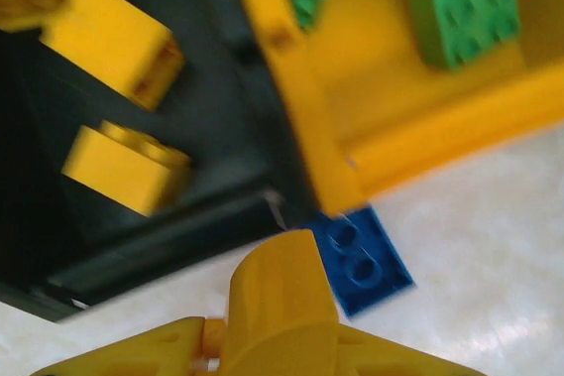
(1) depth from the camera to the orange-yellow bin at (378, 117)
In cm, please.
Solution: around 17.5 cm
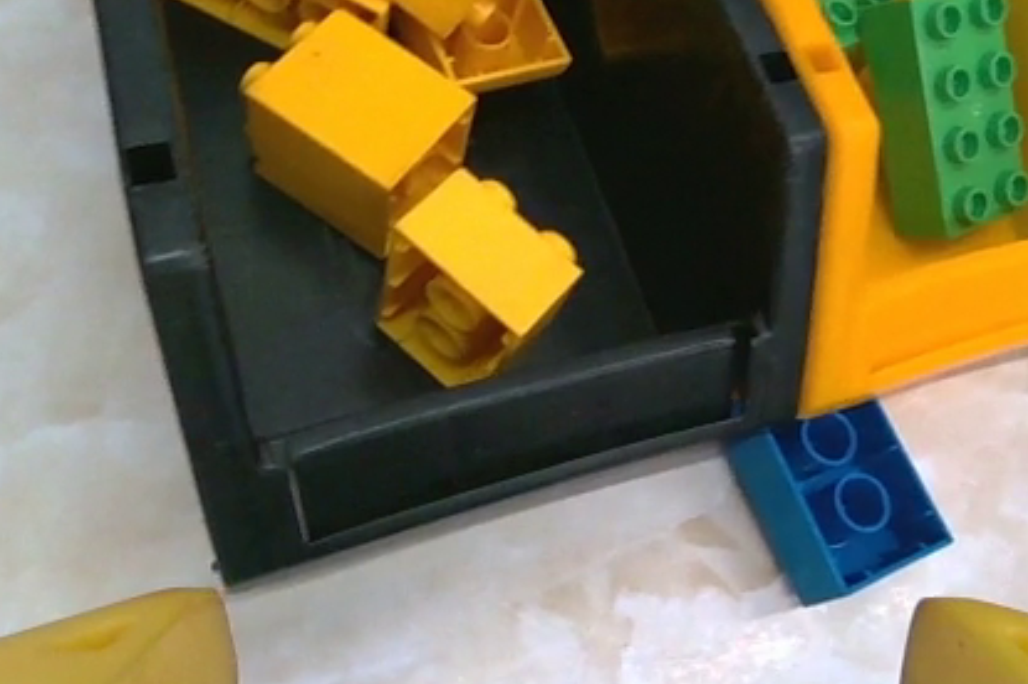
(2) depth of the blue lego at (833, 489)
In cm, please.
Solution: around 21.5 cm
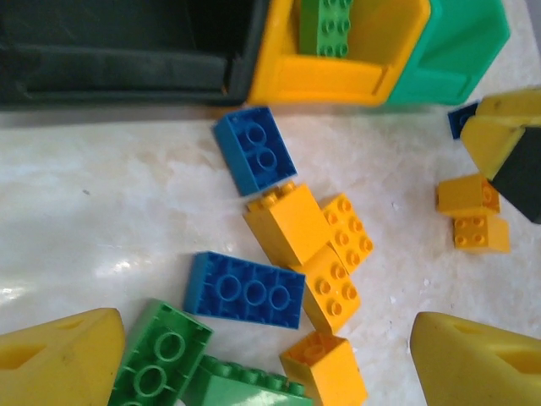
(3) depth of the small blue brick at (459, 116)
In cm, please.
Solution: around 34.8 cm
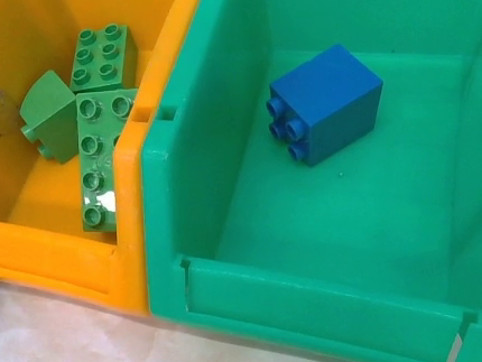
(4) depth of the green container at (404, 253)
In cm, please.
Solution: around 18.7 cm
